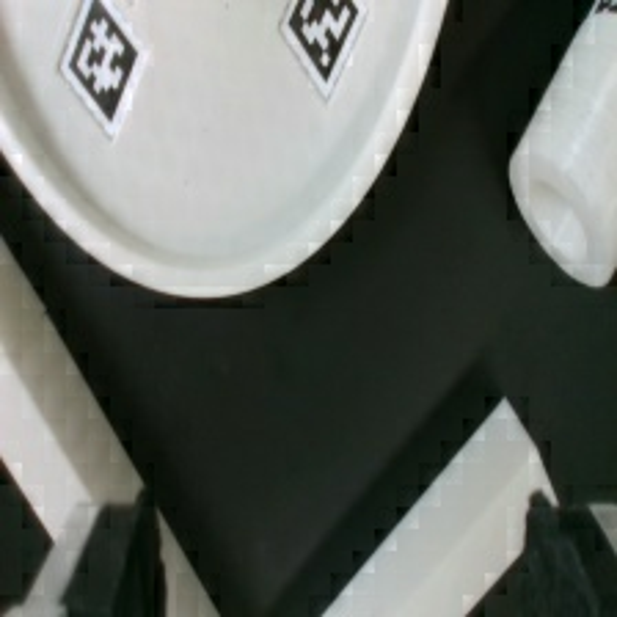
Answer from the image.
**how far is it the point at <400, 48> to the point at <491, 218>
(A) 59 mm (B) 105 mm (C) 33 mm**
A

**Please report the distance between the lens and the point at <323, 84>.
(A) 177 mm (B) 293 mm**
A

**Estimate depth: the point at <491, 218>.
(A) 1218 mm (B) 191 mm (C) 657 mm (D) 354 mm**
B

